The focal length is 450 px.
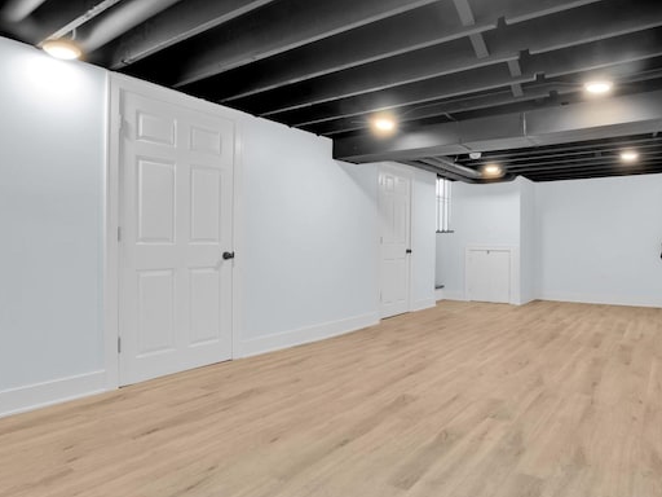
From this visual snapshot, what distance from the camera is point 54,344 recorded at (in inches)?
122

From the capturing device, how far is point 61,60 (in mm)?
3180

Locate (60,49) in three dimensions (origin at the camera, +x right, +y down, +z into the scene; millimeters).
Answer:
(-1645, -1211, 2871)

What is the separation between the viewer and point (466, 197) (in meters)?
8.43

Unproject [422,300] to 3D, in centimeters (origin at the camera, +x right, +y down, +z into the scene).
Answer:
(152, 87, 729)

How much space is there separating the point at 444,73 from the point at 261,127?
2.00 metres

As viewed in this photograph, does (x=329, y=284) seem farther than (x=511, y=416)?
Yes

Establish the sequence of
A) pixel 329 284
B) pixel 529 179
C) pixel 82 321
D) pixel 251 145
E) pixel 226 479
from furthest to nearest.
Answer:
pixel 529 179 → pixel 329 284 → pixel 251 145 → pixel 82 321 → pixel 226 479

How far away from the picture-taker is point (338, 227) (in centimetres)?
540

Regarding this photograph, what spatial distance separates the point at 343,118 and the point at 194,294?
223cm

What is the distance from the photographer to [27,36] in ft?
9.68

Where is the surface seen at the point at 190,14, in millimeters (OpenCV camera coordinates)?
(-803, -1348, 2663)

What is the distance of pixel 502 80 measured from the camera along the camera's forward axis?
3278 millimetres

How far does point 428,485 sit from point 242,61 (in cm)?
277

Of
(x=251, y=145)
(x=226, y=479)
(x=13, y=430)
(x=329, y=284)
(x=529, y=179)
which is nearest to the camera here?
(x=226, y=479)

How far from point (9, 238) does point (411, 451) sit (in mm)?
2730

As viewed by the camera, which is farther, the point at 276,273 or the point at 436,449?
the point at 276,273

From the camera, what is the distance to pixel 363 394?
3171 mm

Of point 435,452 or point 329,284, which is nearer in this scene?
point 435,452

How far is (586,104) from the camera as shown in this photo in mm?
3674

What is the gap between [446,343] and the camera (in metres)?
4.75

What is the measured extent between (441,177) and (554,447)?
6.61m

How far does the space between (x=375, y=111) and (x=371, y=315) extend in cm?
279
